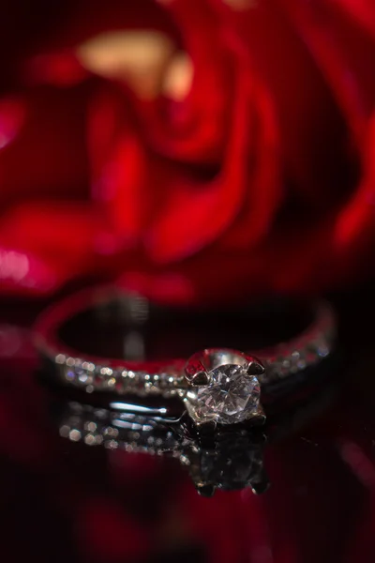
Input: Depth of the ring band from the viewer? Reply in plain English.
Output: Approximately 7.0 centimetres.
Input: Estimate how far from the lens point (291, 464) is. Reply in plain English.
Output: It's 6.5 centimetres away.
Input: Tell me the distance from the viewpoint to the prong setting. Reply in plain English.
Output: Somewhere near 6.8 centimetres.
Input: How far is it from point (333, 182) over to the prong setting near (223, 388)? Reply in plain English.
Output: roughly 2.5 centimetres
